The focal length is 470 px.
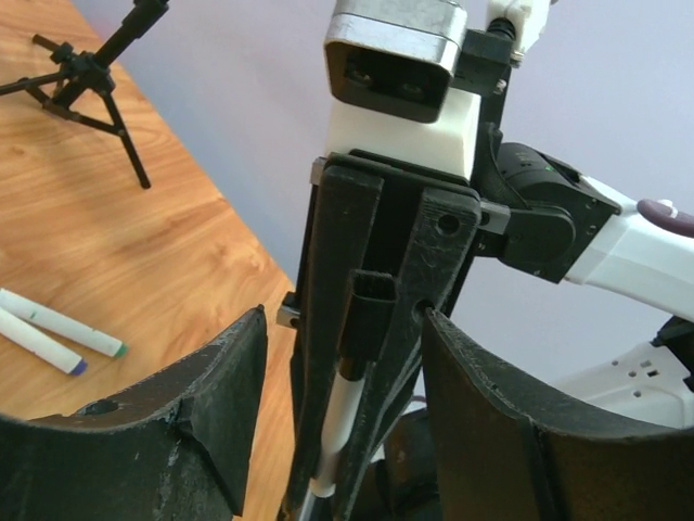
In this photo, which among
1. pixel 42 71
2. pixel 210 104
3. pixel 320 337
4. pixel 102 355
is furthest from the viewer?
pixel 210 104

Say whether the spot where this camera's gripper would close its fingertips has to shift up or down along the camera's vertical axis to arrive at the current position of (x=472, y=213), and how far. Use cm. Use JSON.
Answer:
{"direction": "up", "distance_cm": 3.5}

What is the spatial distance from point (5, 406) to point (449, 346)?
0.279m

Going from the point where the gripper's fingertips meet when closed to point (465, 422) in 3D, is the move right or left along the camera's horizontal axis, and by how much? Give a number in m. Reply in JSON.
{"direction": "right", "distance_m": 0.025}

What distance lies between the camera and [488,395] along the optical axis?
0.271 ft

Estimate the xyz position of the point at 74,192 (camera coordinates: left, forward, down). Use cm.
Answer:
(24.0, 41.2, -6.0)

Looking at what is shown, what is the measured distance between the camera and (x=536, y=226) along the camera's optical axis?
0.813ft

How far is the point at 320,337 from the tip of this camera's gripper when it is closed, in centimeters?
2.3

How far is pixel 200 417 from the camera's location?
78mm

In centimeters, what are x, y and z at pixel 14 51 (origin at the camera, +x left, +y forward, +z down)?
(31.9, 44.9, -20.1)

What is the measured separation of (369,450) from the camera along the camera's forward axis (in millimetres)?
167

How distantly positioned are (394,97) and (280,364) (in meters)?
0.424

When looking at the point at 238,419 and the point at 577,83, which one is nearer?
the point at 238,419

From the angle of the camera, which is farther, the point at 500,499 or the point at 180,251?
the point at 180,251

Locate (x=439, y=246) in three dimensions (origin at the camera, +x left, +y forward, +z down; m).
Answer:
(-0.033, 0.166, -0.005)

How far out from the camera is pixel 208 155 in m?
0.685

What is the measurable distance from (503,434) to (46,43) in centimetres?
58.7

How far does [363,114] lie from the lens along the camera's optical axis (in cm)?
16.7

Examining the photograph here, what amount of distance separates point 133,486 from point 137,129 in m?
0.580

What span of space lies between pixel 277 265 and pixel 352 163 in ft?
1.671

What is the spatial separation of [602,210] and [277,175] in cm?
49.5

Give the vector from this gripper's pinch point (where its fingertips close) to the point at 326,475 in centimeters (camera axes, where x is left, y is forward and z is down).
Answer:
(0.6, 1.1, 5.6)

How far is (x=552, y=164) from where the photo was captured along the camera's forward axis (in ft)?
0.949

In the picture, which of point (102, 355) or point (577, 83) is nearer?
point (102, 355)

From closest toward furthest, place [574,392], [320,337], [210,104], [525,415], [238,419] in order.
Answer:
[525,415] → [238,419] → [320,337] → [574,392] → [210,104]

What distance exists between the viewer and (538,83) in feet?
1.967

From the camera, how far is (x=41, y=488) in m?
0.043
